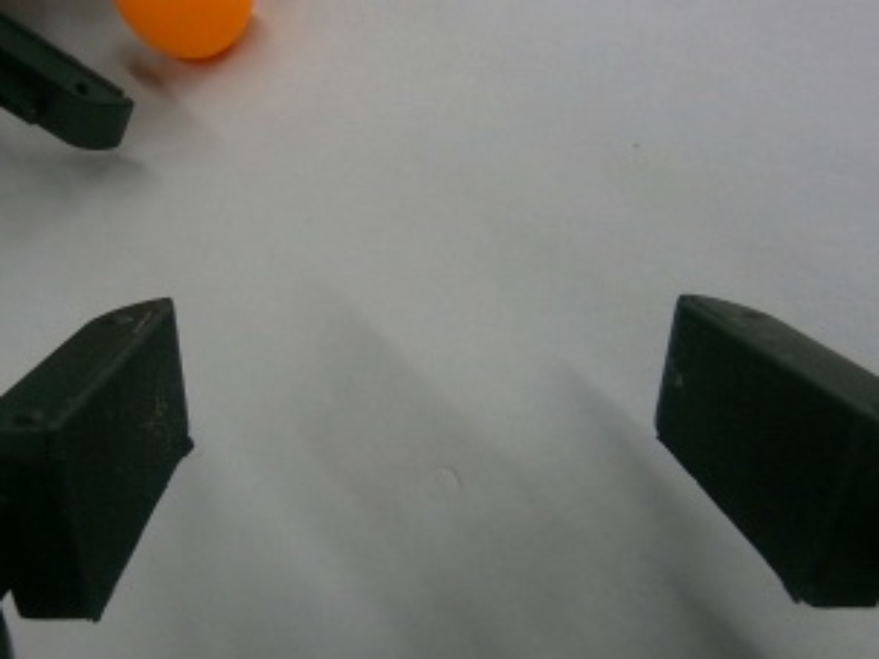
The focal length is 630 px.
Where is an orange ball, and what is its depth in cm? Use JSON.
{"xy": [186, 36], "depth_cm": 17.1}
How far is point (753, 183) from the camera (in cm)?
13.5
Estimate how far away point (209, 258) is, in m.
0.15
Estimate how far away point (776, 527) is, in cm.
7.2
